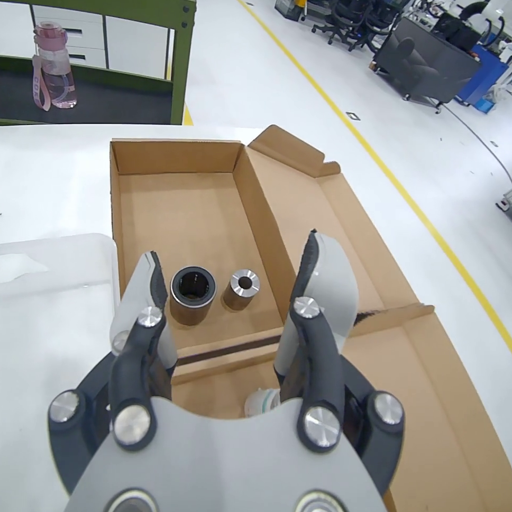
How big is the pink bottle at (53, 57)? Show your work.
Physical size ≈ 22.2 cm
Edges: (48, 22), (62, 108)
Size in the image = √((62 − 48)² + (108 − 22)²) = 87 px
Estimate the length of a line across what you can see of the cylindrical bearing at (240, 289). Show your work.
Physical size ≈ 3.5 cm
Edges: (229, 281), (252, 298)
Size in the image = √((252 − 229)² + (298 − 281)²) = 29 px
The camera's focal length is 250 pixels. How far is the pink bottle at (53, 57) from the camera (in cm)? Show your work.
Distance from the camera = focal length × physical size ÷ size in the image = 250 × 22.2 ÷ 87 = 63.8 cm
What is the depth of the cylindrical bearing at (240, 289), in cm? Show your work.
Distance from the camera = focal length × physical size ÷ size in the image = 250 × 3.5 ÷ 29 = 30.2 cm
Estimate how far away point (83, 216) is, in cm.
37.5
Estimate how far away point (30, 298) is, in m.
0.30
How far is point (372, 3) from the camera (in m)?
2.88
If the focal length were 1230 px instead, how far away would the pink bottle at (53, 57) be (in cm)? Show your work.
Distance from the camera = focal length × physical size ÷ size in the image = 1230 × 22.2 ÷ 87 = 313.9 cm
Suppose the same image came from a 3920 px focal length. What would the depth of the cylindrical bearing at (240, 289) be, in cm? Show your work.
Distance from the camera = focal length × physical size ÷ size in the image = 3920 × 3.5 ÷ 29 = 473.1 cm
